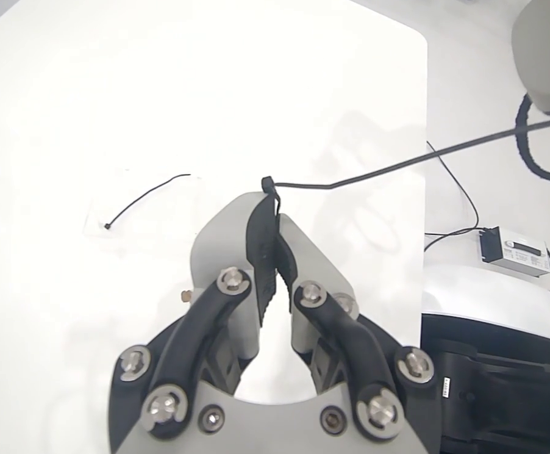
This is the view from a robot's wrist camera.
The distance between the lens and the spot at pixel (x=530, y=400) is 62.7 cm.
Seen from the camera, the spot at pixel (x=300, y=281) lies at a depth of 9.7 cm.
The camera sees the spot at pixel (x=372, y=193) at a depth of 36.3 cm.
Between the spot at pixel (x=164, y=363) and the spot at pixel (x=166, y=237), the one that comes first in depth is the spot at pixel (x=164, y=363).
